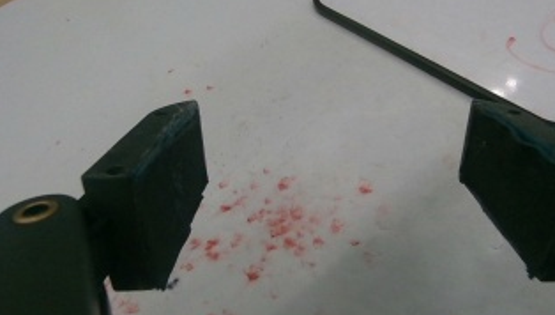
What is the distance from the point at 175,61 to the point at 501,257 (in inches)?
7.41

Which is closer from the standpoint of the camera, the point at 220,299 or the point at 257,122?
the point at 220,299

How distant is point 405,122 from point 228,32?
0.122m

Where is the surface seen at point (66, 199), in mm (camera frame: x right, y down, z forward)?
(-41, 8, 79)

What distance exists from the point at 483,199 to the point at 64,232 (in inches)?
3.72

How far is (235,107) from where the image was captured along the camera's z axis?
188mm

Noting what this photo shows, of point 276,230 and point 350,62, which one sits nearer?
point 276,230

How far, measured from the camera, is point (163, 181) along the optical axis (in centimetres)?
8.8

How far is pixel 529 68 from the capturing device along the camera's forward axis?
14.7 cm

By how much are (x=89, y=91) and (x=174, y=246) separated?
17.0 centimetres

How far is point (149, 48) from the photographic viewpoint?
0.782ft

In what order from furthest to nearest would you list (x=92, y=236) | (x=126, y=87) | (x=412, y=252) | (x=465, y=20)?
(x=126, y=87) > (x=465, y=20) > (x=412, y=252) > (x=92, y=236)

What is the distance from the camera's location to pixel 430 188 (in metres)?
0.135

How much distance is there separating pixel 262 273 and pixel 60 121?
15.3 centimetres

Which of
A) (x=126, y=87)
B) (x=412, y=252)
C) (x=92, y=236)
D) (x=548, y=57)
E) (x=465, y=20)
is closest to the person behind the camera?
(x=92, y=236)

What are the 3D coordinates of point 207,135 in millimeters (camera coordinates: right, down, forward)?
(-32, -10, 182)

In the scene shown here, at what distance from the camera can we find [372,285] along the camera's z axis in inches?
4.83

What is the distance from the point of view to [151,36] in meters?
0.246

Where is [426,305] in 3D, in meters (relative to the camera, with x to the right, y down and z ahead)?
(0.046, 0.045, 0.114)

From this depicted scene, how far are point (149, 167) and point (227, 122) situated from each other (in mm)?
103

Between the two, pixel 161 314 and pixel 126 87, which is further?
pixel 126 87

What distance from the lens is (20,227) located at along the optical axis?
7.2 cm

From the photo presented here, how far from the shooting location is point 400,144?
0.149m
